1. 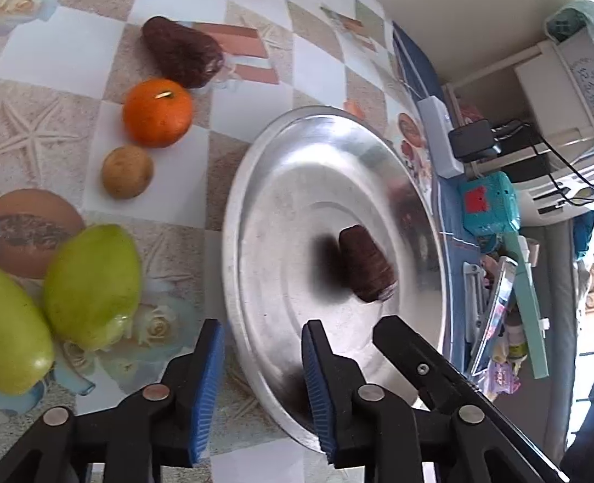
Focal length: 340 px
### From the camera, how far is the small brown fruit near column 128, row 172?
12.8 cm

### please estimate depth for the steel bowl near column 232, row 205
14.7 cm

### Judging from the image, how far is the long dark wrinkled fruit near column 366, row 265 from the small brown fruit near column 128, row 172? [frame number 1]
15.7 cm

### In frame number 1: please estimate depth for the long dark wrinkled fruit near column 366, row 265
22.1 cm

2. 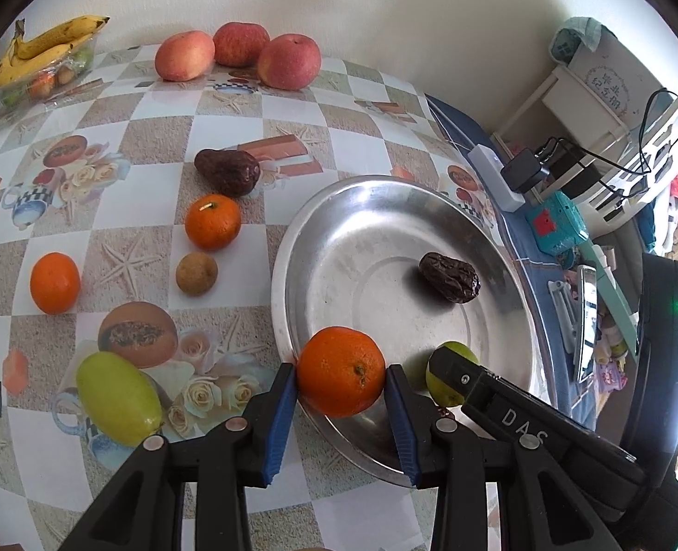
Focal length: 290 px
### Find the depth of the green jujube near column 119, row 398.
8.8 cm

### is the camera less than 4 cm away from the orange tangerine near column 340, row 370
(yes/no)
no

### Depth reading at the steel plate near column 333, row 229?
20.2 cm

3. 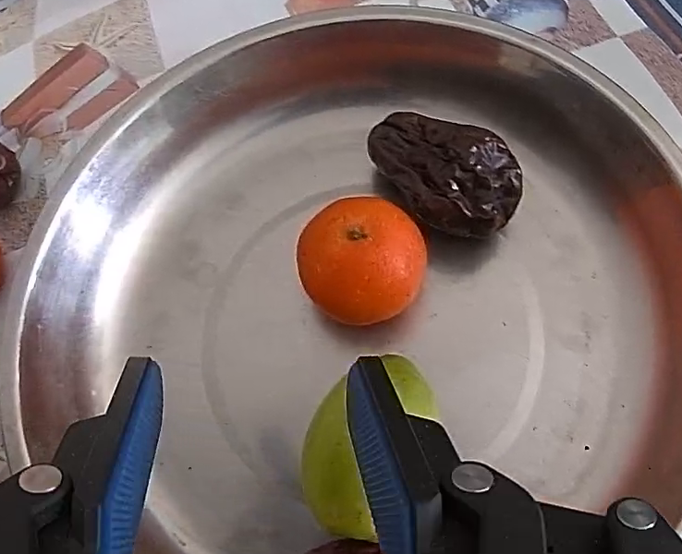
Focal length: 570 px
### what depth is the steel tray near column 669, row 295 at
16.2 cm

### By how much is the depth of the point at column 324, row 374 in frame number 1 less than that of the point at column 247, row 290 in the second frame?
7.9 cm

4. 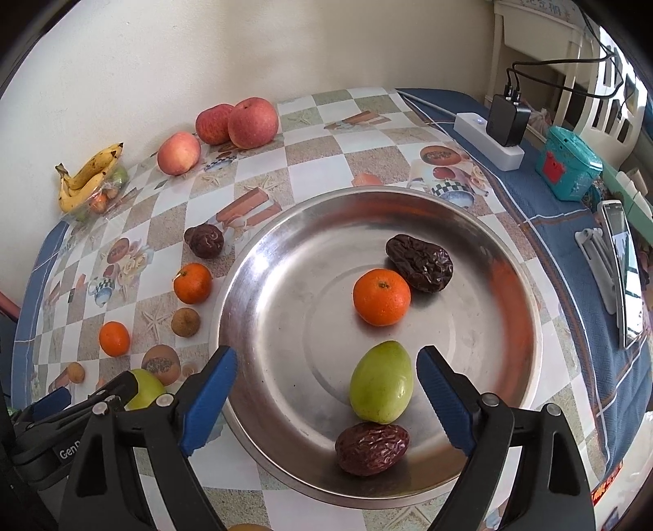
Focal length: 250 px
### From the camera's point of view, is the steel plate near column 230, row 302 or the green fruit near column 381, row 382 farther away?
the steel plate

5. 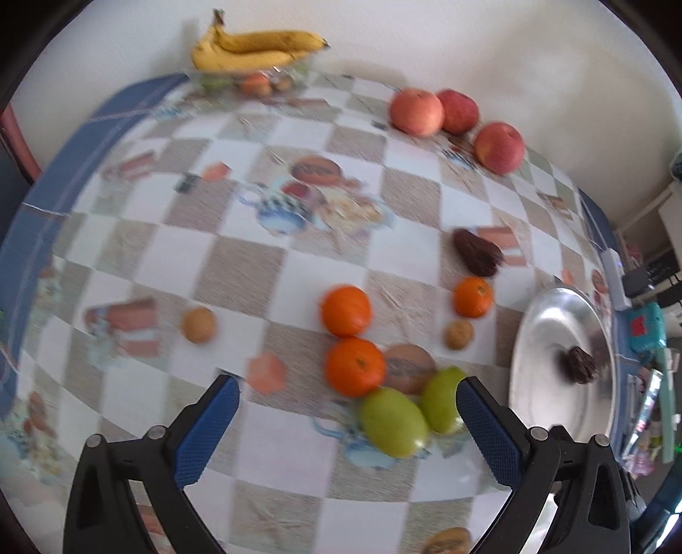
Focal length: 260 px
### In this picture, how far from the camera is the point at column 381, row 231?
22.6 cm

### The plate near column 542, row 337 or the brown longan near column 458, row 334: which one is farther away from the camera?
the plate

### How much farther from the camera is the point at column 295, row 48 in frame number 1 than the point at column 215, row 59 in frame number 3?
5.4 cm

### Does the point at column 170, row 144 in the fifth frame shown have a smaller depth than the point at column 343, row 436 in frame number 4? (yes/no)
no

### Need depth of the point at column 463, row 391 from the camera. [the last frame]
9.9 cm

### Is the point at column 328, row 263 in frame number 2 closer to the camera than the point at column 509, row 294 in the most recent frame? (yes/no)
yes

